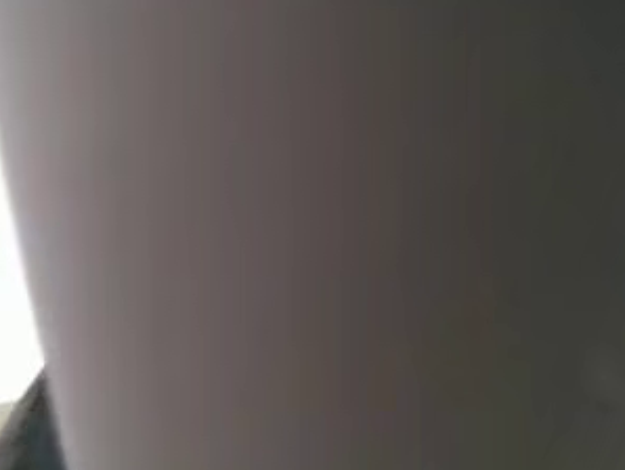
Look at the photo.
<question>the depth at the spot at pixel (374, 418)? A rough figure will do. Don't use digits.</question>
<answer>Five centimetres</answer>
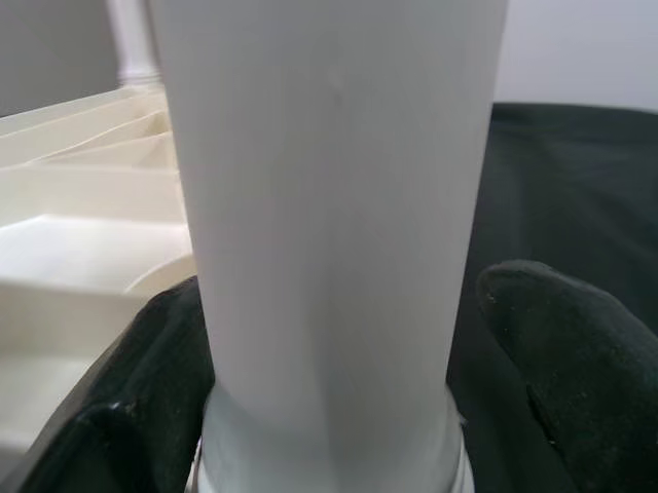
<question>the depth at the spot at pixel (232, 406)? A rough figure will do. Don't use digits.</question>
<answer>Seven centimetres</answer>
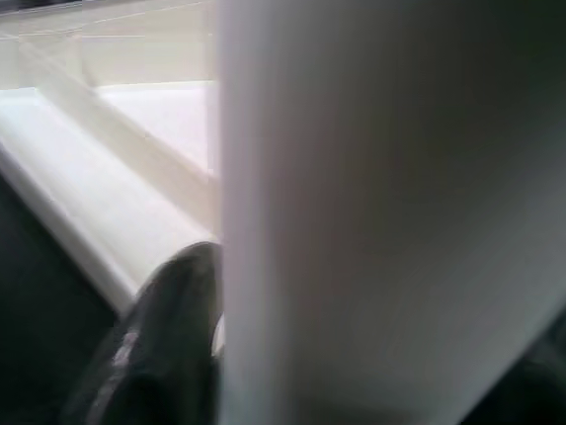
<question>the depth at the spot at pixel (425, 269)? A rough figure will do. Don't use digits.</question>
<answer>Seven centimetres</answer>
